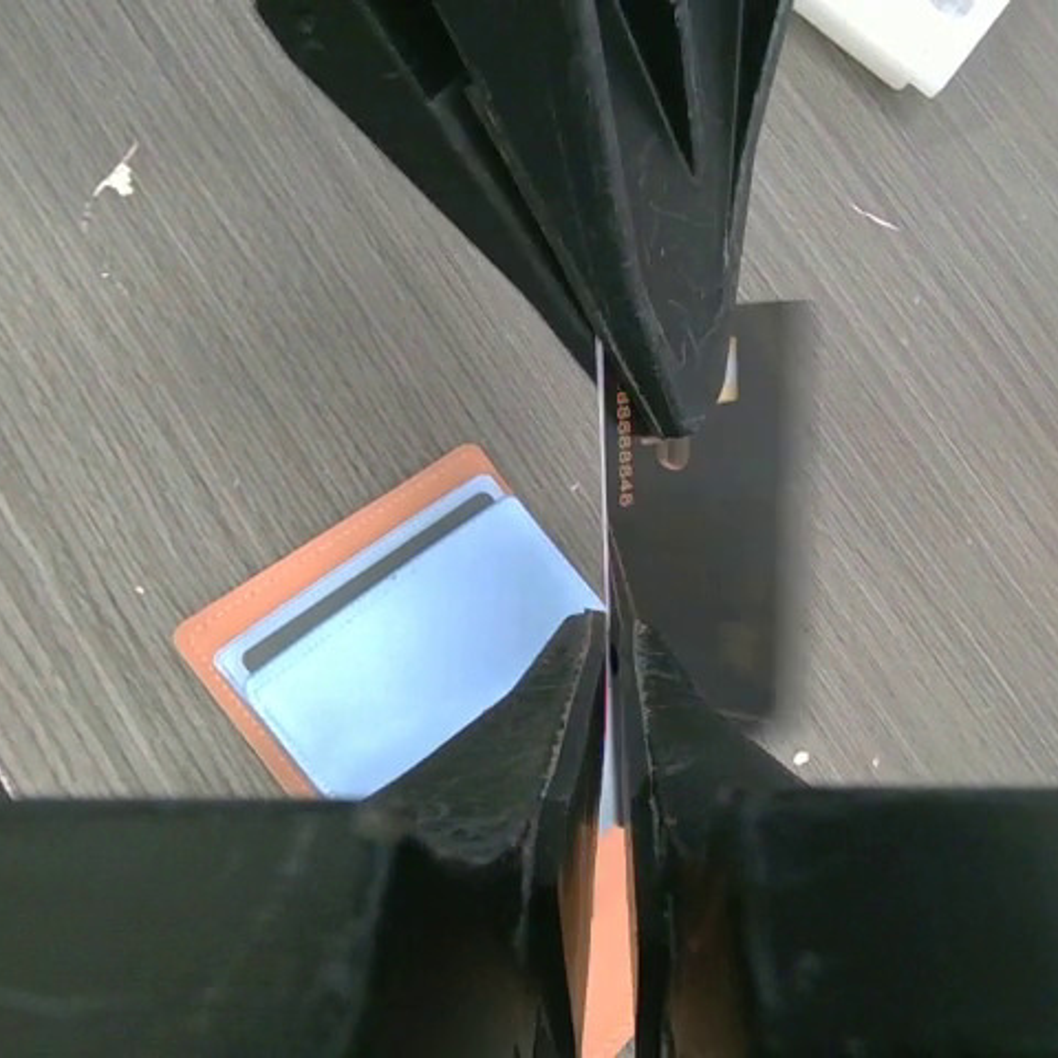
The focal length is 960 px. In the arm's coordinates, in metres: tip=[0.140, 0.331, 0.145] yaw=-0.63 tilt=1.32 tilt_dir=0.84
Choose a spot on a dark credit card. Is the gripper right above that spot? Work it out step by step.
Dark credit card: pixel (704, 563)
Going straight down, the gripper lands at: (440, 775)
Offset right in the picture ≈ 0.017 m
Offset up in the picture ≈ 0.015 m
Picture right, in the arm's axes = (cos(yaw), sin(yaw)) = (cos(-0.63), sin(-0.63)) = (0.808, -0.589)
Picture up, in the arm's axes = (-sin(yaw), cos(yaw)) = (0.589, 0.808)
Move = offset right × picture right + offset up × picture up = 0.017 × (0.808, -0.589) + 0.015 × (0.589, 0.808) = (0.023, 0.002) m
New position = tip + move = (0.140, 0.331) + (0.023, 0.002) = (0.163, 0.333) m
Distance to move = √(0.023² + 0.002²) = 0.023 m
Lined up (within 0.02 m)? 0.023 ≥ 0.02, so no
